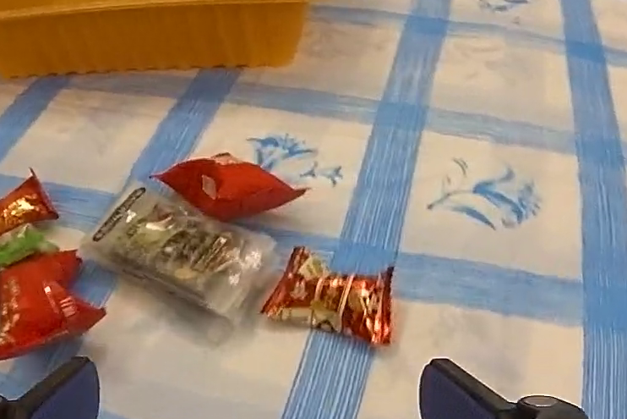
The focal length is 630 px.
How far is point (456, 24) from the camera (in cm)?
42.7
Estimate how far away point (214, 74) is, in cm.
40.3
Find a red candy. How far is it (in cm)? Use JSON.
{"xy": [225, 186], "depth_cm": 28.9}
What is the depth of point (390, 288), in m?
0.259
